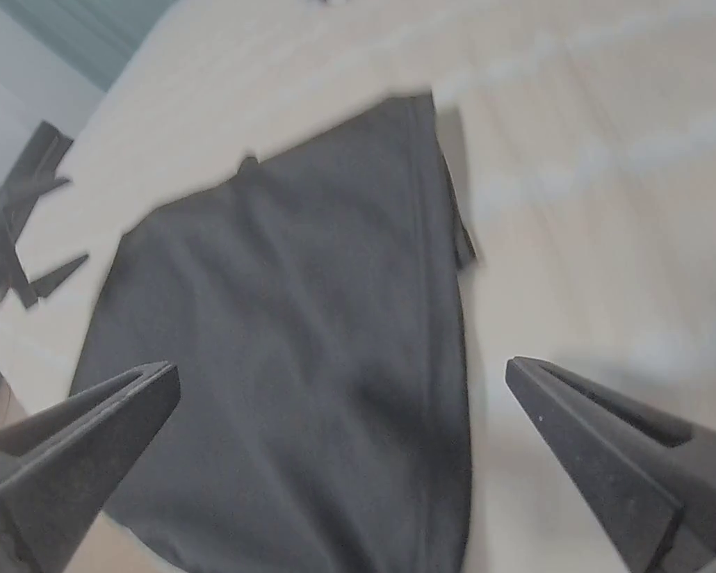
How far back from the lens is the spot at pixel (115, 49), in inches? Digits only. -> 63.1
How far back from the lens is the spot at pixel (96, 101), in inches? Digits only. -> 76.7
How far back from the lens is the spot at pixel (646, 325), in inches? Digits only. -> 4.2
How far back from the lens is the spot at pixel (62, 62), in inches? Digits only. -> 65.8
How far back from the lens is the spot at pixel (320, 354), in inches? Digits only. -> 6.2
